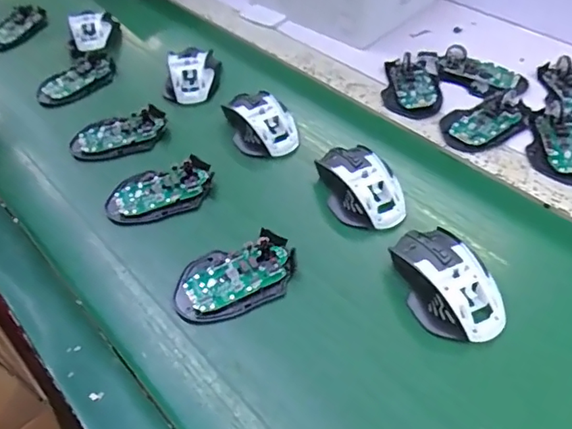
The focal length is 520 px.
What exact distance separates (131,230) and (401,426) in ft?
1.047

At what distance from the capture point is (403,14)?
2.535 ft

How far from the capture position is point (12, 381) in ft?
1.465

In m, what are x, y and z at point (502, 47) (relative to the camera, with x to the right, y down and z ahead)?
(0.305, -0.235, 0.732)

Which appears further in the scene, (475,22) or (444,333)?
(475,22)

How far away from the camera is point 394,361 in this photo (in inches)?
16.89

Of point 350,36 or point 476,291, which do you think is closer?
point 476,291

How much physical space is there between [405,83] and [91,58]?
0.462 meters

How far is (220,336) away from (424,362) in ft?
0.564

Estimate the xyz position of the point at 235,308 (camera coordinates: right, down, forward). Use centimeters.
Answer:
(-4.5, 8.4, 46.4)

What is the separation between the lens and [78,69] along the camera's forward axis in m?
0.738

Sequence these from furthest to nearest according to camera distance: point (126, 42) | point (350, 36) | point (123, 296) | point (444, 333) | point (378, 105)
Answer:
1. point (126, 42)
2. point (350, 36)
3. point (378, 105)
4. point (123, 296)
5. point (444, 333)

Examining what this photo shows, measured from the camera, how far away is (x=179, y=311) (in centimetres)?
46.8

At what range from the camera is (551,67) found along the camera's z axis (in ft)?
2.190

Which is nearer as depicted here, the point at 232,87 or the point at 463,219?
the point at 463,219

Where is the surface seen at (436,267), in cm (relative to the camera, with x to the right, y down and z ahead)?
(12.8, 4.5, 44.4)

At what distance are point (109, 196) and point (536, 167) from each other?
0.465 m

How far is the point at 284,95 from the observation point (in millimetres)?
661

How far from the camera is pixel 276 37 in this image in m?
0.780

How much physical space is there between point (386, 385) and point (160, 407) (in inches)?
7.15

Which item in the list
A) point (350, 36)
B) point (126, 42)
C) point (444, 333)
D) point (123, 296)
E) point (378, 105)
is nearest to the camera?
point (444, 333)

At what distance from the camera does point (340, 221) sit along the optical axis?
52.5 centimetres

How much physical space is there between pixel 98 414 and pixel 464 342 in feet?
0.983
